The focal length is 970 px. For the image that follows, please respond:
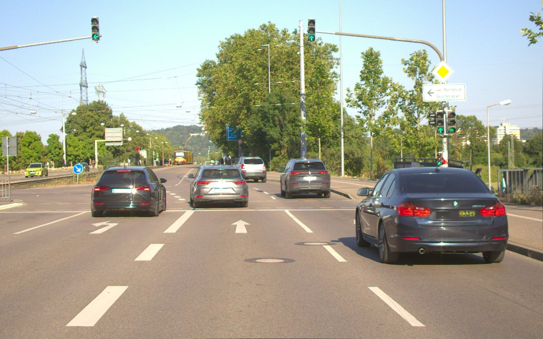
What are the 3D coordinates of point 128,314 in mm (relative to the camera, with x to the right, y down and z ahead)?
(-1428, 1493, 9795)

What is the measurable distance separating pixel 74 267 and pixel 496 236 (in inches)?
239

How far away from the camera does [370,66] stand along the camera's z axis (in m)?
62.8

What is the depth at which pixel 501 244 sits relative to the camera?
42.7ft

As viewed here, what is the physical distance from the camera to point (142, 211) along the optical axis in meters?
26.8

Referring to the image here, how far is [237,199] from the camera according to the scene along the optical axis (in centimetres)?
3104

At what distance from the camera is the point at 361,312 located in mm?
9874

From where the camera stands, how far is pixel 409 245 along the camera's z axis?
1325cm

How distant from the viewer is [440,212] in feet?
42.9

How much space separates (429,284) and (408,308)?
6.85 ft

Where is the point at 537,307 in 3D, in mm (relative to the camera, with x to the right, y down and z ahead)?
(2823, 1484, 10232)

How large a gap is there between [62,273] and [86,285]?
133cm

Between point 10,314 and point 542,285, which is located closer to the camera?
point 10,314

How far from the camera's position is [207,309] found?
10.2 meters

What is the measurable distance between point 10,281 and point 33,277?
42cm

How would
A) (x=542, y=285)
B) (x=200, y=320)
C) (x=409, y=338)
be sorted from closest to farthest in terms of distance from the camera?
(x=409, y=338)
(x=200, y=320)
(x=542, y=285)

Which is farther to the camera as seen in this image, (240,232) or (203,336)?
(240,232)

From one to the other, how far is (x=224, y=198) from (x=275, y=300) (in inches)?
802

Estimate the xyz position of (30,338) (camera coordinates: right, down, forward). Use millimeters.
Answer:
(-2066, 1478, 8363)

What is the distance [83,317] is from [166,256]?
617 centimetres

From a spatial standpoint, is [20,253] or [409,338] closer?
[409,338]

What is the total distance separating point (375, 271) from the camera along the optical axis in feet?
44.6

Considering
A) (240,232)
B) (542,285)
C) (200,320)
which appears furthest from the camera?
(240,232)
